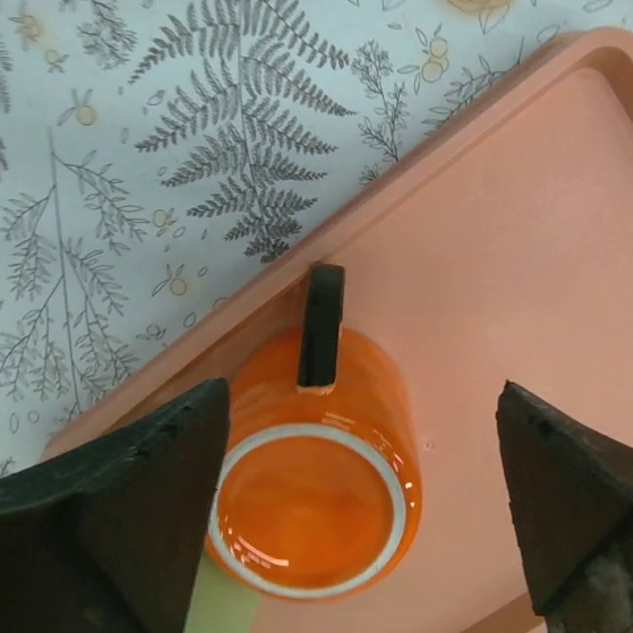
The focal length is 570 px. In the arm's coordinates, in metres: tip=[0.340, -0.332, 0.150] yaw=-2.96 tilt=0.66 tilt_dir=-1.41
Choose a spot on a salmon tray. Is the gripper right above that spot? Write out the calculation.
Salmon tray: pixel (598, 264)
Spot straight below the gripper: (359, 307)
Error right in the picture ~ 0.112 m
Error up in the picture ~ 0.021 m
Picture right, in the arm's axes = (cos(yaw), sin(yaw)) = (cos(-2.96), sin(-2.96)) = (-0.984, -0.181)
Picture up, in the arm's axes = (-sin(yaw), cos(yaw)) = (0.181, -0.984)
Move = error right * picture right + error up * picture up = 0.112 * (-0.984, -0.181) + 0.021 * (0.181, -0.984) = (-0.106, -0.041) m
Goal = tip + move = (0.340, -0.332) + (-0.106, -0.041) = (0.234, -0.373) m
Length of the move = sqrt((-0.106)**2 + (-0.041)**2) = 0.114 m
Lined up (within 0.02 m)? 0.114 >= 0.02, so no
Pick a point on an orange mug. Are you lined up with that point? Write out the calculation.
Orange mug: pixel (318, 475)
Spot straight below the gripper: (359, 307)
Error right in the picture ~ -0.014 m
Error up in the picture ~ -0.043 m
Picture right, in the arm's axes = (cos(yaw), sin(yaw)) = (cos(-2.96), sin(-2.96)) = (-0.984, -0.181)
Picture up, in the arm's axes = (-sin(yaw), cos(yaw)) = (0.181, -0.984)
Move = error right * picture right + error up * picture up = -0.014 * (-0.984, -0.181) + (-0.043) * (0.181, -0.984) = (0.006, 0.045) m
Goal = tip + move = (0.340, -0.332) + (0.006, 0.045) = (0.346, -0.287) m
Length of the move = sqrt(0.006**2 + 0.045**2) = 0.045 m
Lined up (within 0.02 m)? 0.045 >= 0.02, so no
